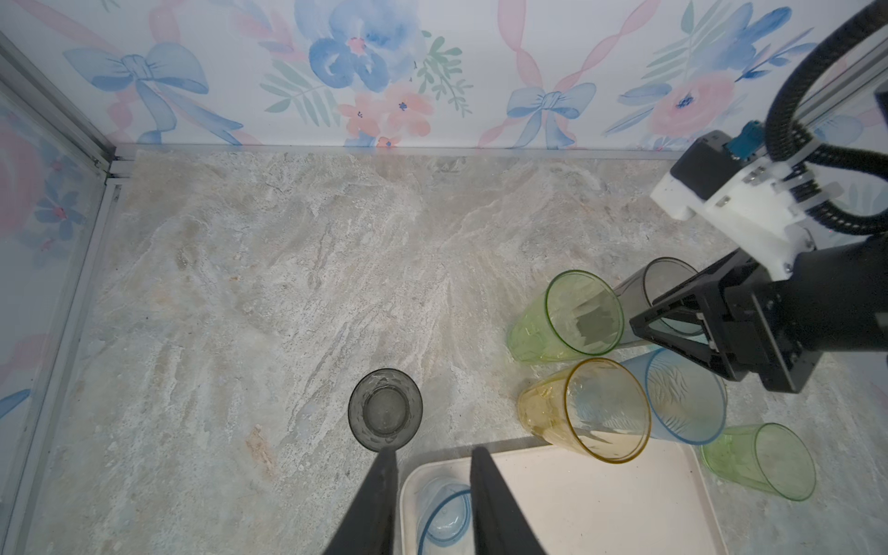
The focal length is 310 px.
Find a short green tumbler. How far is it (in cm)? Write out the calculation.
Pixel: (756, 455)
Edges: (751, 487), (771, 423)
Size in pixels = √((771 − 751)² + (487 − 423)²) = 67 px
Physical size ≈ 7.3 cm
Distance from the camera = focal length × physical size / size in pixels = 310 × 7.3 / 67 = 33.8 cm
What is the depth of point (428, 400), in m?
0.389
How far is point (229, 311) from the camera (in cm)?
39.3
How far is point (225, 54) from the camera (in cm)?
38.7
